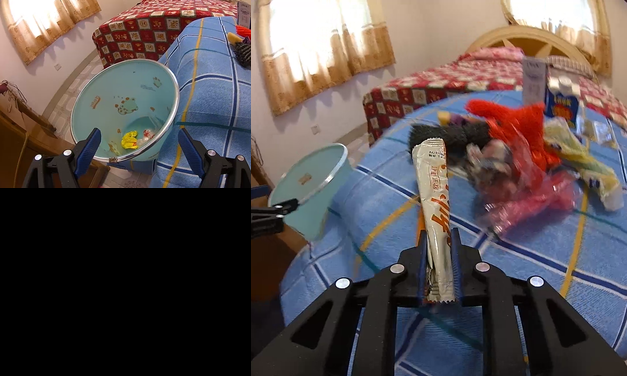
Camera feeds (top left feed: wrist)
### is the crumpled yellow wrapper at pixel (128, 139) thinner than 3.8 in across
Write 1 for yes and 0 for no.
1

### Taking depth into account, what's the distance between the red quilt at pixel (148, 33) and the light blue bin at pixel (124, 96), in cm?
About 58.9 cm apart.

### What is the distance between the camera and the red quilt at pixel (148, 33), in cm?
Its depth is about 70.5 cm.

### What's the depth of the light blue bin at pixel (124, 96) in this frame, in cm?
The camera is 34.6 cm from the light blue bin at pixel (124, 96).

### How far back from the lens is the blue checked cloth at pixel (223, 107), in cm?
Roughly 13.1 cm.

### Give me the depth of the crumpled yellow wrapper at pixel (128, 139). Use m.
Approximately 0.352 m.

